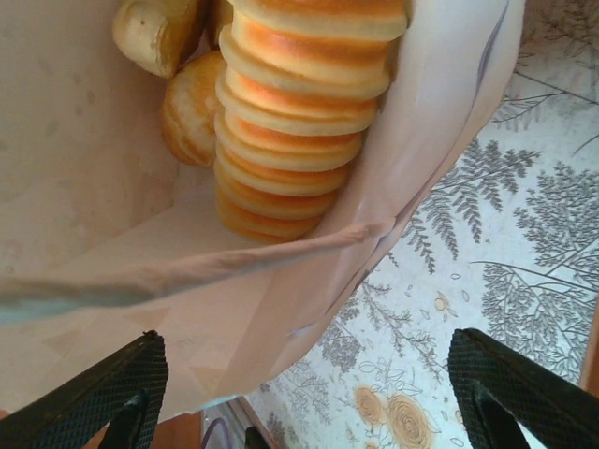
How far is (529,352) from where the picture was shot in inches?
6.99

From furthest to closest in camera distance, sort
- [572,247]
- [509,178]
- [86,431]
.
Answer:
[509,178] → [572,247] → [86,431]

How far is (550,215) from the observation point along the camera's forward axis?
167mm

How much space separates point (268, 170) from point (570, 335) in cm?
15.3

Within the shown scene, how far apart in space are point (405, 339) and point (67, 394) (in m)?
0.221

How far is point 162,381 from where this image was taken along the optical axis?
93mm

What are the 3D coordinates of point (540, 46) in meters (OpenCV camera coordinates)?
(0.111, -0.084, 0.167)

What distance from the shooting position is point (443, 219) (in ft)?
0.713

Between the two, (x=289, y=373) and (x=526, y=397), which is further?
(x=289, y=373)

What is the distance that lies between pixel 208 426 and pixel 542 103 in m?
0.699

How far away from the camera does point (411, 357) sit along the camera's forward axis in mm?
243

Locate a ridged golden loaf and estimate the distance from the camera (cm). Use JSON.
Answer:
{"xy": [299, 112], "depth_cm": 12.8}

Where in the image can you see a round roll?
(190,108)

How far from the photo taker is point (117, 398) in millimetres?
72

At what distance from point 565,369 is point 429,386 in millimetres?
86

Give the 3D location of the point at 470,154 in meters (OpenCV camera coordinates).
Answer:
(0.094, -0.040, 0.201)

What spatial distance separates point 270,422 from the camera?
0.436 metres

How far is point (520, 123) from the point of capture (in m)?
0.177

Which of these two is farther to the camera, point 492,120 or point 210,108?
point 492,120
